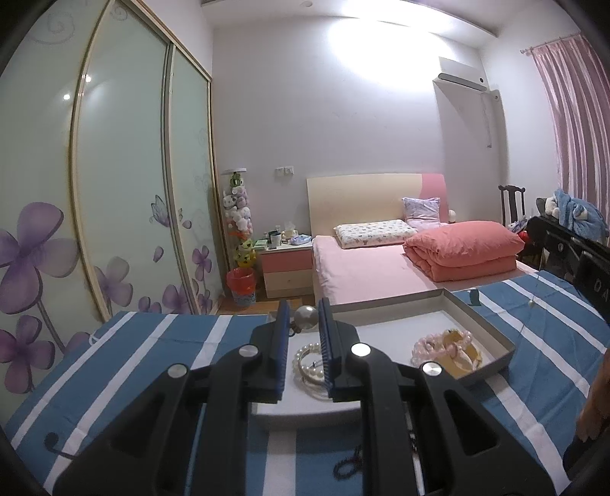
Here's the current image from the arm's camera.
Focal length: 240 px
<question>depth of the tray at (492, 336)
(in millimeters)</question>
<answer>The tray at (492, 336) sits 237 millimeters from the camera.</answer>
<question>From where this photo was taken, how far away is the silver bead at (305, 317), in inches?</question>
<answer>The depth of the silver bead at (305, 317) is 4.6 inches.</answer>
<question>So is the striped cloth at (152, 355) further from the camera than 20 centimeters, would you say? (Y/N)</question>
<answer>Y</answer>
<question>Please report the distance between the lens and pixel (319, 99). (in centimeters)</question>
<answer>From where the picture was taken, pixel (319, 99) is about 194.7 centimeters away.</answer>
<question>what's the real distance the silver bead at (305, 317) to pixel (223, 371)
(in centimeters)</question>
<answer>Between the silver bead at (305, 317) and pixel (223, 371), the distance is 5.8 centimeters.</answer>
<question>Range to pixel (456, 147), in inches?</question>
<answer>From where the picture was taken, pixel (456, 147) is about 80.6 inches away.</answer>
